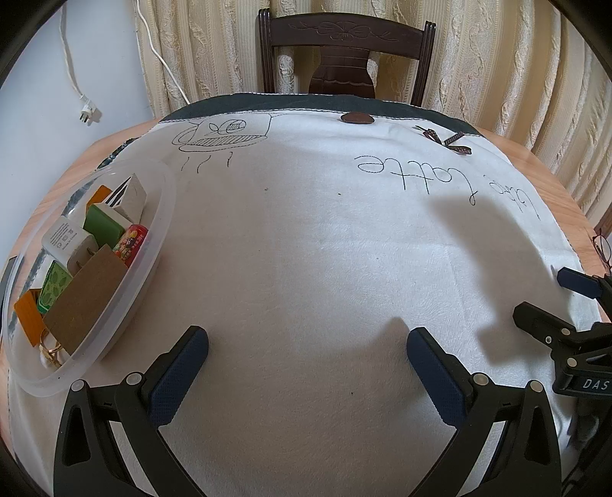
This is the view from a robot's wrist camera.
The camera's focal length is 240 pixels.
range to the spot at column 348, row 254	14.3 centimeters
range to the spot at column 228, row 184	18.6 centimeters
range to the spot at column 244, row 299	12.4 centimeters
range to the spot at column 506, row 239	15.5 centimeters
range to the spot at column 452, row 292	12.6 centimeters
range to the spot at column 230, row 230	15.4 centimeters
